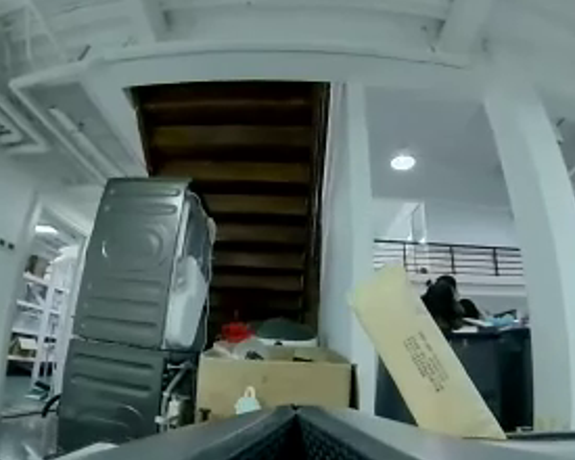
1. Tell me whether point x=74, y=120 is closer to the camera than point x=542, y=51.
nope
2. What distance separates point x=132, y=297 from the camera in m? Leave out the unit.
1.36
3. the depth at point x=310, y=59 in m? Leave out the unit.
1.65
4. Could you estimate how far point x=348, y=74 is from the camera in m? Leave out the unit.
1.73
